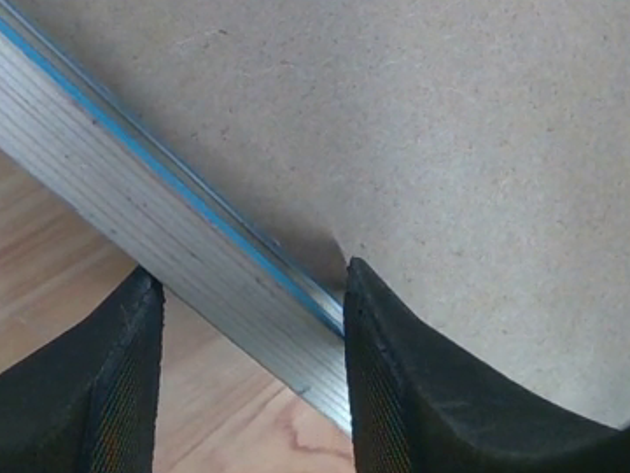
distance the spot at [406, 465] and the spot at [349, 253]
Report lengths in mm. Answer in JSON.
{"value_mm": 79}

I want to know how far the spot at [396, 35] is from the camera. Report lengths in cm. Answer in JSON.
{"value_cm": 14.5}

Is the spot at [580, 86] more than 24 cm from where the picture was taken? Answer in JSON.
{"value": false}

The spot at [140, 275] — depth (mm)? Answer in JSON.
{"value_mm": 133}

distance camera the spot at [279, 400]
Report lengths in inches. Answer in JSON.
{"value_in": 6.8}

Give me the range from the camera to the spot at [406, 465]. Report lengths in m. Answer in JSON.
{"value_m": 0.083}

